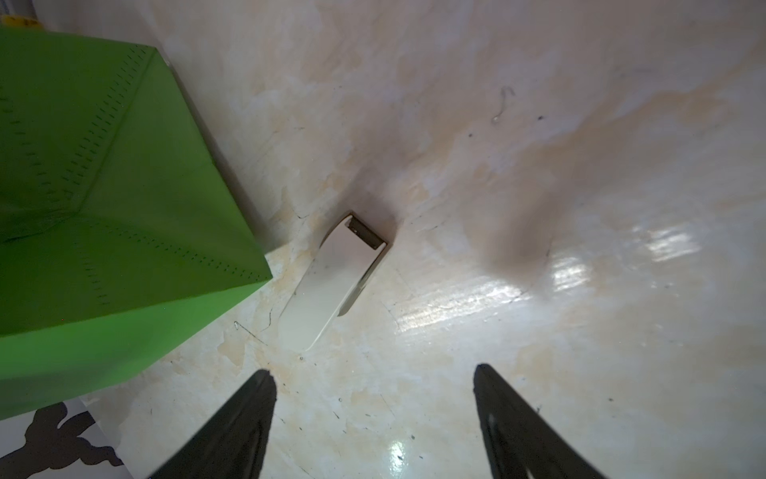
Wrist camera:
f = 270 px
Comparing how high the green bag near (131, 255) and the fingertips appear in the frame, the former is higher.
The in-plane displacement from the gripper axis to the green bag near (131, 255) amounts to 4 in to the left and 1 in up.
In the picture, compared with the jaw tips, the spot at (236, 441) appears lower.
